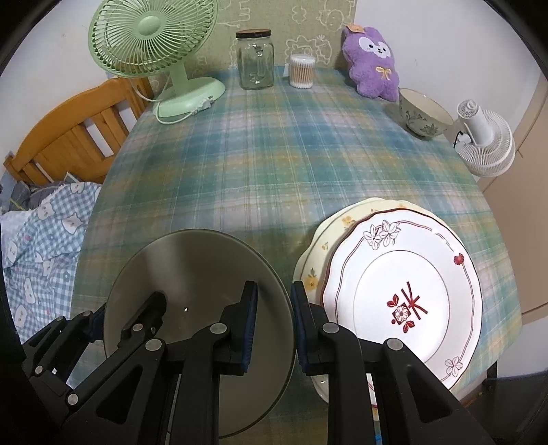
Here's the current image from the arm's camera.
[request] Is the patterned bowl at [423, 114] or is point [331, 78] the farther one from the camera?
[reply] point [331, 78]
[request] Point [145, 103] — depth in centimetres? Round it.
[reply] 43 cm
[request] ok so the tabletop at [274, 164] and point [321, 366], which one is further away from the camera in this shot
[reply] the tabletop at [274, 164]
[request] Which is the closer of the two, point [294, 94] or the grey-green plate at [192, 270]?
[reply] the grey-green plate at [192, 270]
